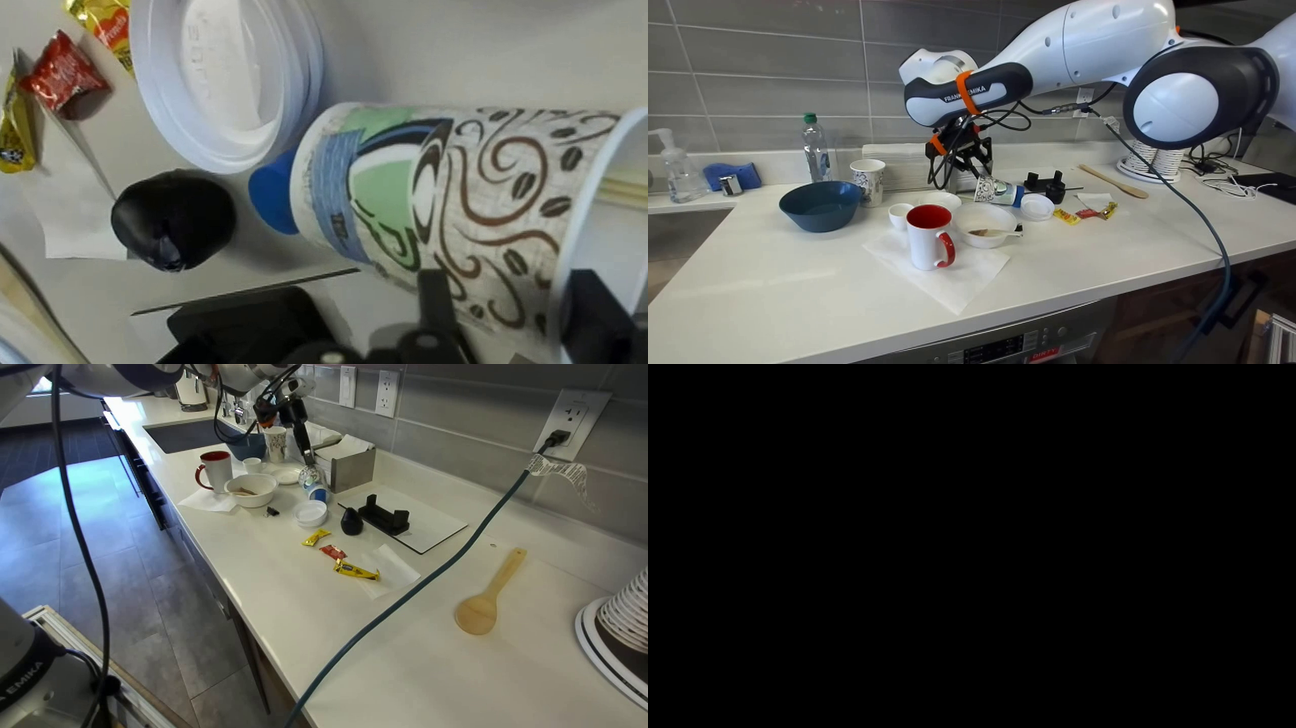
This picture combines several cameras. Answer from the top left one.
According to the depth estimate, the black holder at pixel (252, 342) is 35.6 centimetres from the camera.
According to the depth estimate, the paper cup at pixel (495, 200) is 15.8 centimetres from the camera.
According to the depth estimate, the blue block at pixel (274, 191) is 28.5 centimetres from the camera.
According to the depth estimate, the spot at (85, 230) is 48.9 centimetres from the camera.
